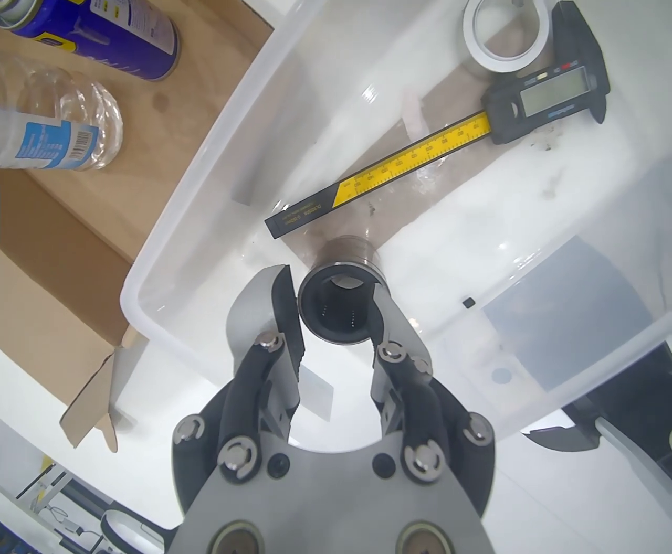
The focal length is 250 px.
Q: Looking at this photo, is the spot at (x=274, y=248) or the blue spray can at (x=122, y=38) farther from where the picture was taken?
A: the spot at (x=274, y=248)
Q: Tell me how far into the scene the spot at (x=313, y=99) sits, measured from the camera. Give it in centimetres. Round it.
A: ~16 cm
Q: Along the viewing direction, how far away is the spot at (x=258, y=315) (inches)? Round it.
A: ~4 in
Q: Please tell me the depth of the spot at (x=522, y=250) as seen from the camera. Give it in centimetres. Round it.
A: ~18 cm
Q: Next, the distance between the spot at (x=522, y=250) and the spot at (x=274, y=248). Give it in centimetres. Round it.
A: ~19 cm
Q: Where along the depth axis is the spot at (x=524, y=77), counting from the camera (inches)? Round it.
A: ~5 in
